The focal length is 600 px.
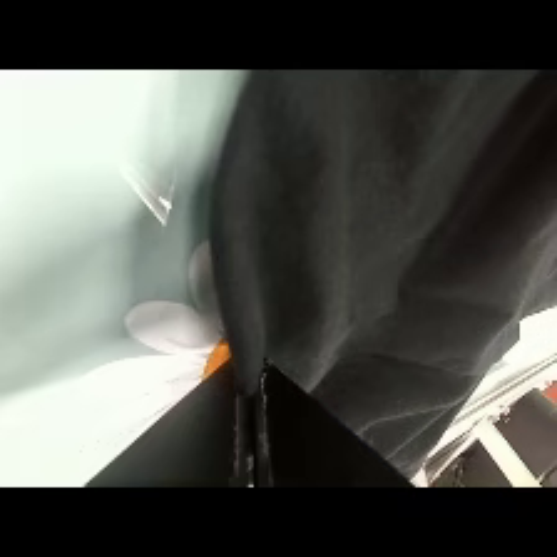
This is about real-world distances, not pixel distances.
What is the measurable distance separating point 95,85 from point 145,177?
0.022 m

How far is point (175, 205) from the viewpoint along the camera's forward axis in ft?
0.403

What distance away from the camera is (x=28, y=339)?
123mm

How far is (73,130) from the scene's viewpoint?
0.098m

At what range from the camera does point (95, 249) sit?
0.118 metres

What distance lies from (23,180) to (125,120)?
0.065 feet

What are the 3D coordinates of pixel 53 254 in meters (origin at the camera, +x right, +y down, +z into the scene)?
(-0.039, -0.006, 0.112)

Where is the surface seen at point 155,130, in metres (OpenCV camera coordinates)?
(-0.019, -0.028, 0.107)

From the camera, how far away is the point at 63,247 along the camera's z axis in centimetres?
11.2

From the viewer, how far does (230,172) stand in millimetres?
126

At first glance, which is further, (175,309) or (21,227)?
(175,309)

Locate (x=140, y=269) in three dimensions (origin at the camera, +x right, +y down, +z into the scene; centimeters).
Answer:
(-2.6, -0.4, 12.9)

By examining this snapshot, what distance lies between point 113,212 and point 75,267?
14 millimetres

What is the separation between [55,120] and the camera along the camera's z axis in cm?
9.5

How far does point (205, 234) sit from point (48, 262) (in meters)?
0.036

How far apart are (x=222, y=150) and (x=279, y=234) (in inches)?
1.38

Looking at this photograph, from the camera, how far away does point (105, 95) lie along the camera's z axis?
0.318 feet

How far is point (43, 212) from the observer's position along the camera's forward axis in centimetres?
10.5

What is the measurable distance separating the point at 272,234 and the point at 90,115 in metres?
0.062

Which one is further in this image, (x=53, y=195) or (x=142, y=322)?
(x=142, y=322)
